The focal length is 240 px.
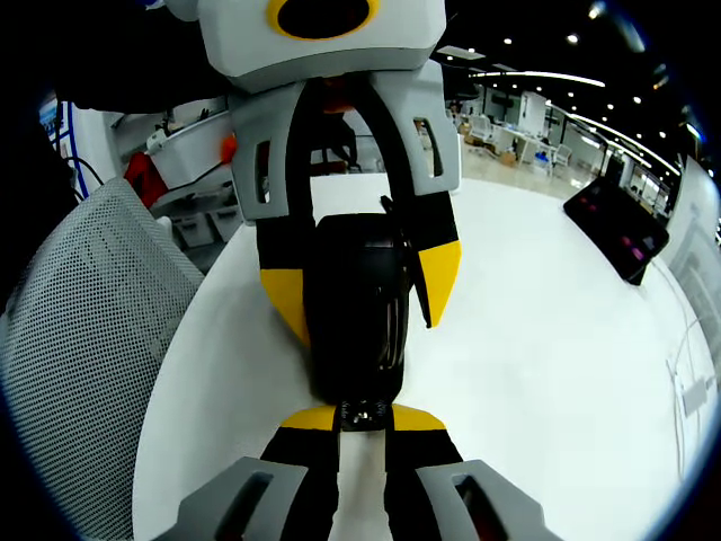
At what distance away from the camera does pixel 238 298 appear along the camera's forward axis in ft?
0.61

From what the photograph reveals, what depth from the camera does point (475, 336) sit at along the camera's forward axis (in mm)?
155

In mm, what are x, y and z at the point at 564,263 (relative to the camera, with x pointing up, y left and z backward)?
(30, -245, -210)

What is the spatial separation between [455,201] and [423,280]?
9.98 inches

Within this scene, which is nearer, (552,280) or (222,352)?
(222,352)

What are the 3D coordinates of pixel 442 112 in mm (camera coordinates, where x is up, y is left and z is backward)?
(73, -33, -75)

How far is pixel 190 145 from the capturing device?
0.66 m

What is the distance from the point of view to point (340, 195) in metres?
0.36

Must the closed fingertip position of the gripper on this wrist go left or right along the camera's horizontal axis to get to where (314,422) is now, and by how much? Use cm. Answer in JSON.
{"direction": "left", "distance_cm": 2.3}

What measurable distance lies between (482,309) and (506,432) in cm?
9.7

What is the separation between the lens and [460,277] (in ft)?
0.64

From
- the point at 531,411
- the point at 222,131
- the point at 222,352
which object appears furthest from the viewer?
the point at 222,131

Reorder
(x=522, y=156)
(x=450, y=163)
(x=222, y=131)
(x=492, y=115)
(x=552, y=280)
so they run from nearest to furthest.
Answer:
(x=450, y=163) < (x=552, y=280) < (x=222, y=131) < (x=522, y=156) < (x=492, y=115)

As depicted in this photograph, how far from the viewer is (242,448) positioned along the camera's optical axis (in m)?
0.10

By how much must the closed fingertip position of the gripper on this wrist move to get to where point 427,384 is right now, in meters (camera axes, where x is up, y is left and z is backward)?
(0.002, -0.036, -0.008)

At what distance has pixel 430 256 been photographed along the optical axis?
0.343ft

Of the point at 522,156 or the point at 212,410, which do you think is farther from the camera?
the point at 522,156

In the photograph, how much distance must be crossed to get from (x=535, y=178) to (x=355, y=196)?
3694 millimetres

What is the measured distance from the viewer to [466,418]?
0.12 metres

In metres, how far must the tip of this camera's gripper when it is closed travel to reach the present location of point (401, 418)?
0.04

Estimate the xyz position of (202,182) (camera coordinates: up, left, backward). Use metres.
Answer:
(0.470, 0.711, -0.812)

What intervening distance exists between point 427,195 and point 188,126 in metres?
1.05

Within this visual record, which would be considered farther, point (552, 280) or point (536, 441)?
point (552, 280)

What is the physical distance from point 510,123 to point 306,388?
6.01m

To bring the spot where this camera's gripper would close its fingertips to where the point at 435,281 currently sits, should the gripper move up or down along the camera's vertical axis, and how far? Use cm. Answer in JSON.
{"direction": "up", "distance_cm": 6.5}

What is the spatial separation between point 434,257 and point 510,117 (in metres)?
6.07

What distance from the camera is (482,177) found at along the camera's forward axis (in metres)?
2.30
